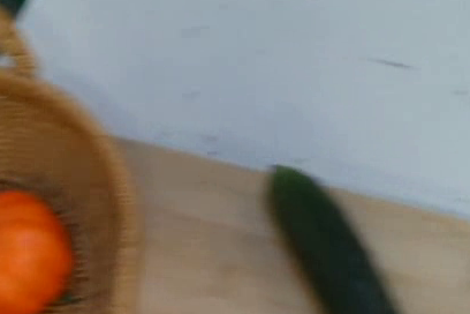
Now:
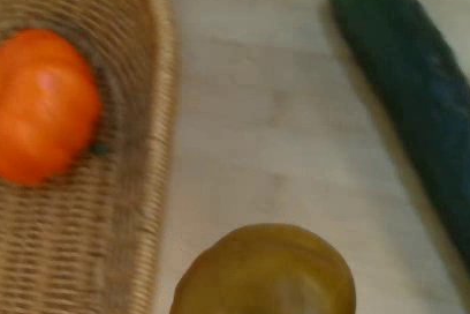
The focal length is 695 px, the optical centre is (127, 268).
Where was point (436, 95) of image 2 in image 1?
[358, 289]
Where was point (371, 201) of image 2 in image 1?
out of view
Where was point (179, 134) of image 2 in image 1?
[140, 291]
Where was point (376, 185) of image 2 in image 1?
out of view
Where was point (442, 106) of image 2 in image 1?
[363, 300]
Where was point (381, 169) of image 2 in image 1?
out of view
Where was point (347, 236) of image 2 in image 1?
out of view
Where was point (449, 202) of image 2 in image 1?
out of view
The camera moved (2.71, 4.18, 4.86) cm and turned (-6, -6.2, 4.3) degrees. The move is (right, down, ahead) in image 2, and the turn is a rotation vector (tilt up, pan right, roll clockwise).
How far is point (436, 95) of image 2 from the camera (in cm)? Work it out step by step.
In image 1: (358, 289)
Lens distortion: small
Without the rotation = (358, 289) rotated by (6, 6.2, -4.3) degrees = (444, 194)
Parallax in y = 194 - 95 = 99 px
Pixels from centre = 194 - 268 = -74 px
Depth = (focal length * move down - pixels from centre * move ahead) / parallax = (695 * 4.18 - (-74) * 4.86) / 99 = (2905.1 - (-359.64)) / 99 = 3264.74 / 99 = 33.0 cm
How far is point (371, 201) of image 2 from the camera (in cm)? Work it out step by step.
In image 1: out of view, so can't triangulate
Depth: about 35.8 cm
